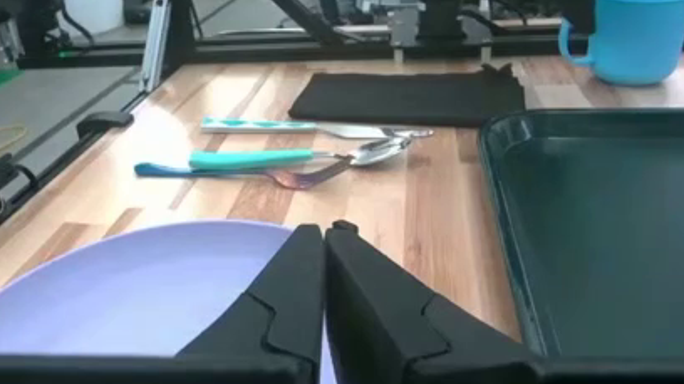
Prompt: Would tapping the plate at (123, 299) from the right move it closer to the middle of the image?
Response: no

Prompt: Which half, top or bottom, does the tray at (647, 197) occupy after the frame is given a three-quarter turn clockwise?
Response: top

